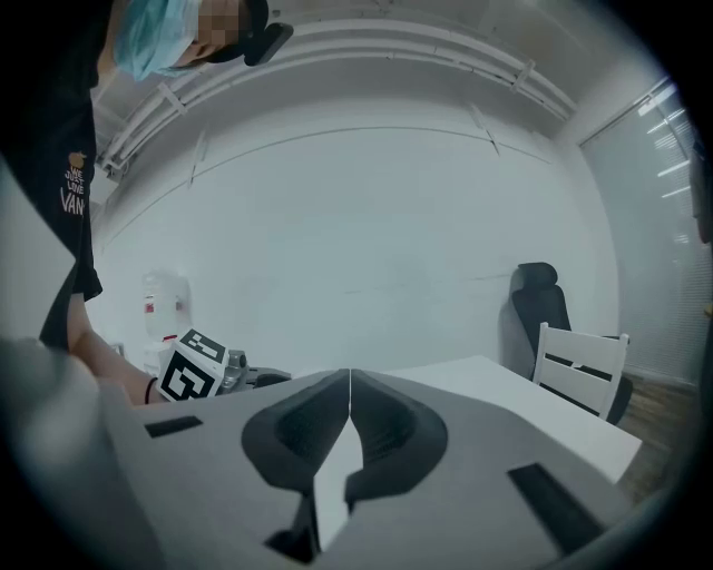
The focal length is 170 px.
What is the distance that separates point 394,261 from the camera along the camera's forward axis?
2.791 feet

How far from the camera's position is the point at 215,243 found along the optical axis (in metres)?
0.891

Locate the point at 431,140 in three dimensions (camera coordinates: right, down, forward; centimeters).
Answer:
(52.9, -99.7, 88.9)

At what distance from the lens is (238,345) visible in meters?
0.852

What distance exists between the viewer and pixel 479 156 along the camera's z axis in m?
0.875

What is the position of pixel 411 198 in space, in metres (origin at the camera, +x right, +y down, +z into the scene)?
(0.321, -0.491, 0.867)

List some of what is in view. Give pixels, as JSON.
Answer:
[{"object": "white chair", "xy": [578, 362]}, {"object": "black office chair", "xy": [538, 294]}]

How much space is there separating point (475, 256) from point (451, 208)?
0.311 metres

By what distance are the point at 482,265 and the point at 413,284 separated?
453 millimetres

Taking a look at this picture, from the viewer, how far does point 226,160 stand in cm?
92.7

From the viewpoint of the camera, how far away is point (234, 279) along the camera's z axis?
0.872 metres

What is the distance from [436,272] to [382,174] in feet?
2.117

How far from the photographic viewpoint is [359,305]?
33.18 inches

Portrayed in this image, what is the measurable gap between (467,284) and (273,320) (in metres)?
1.085

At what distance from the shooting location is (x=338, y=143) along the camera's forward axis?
35.44 inches
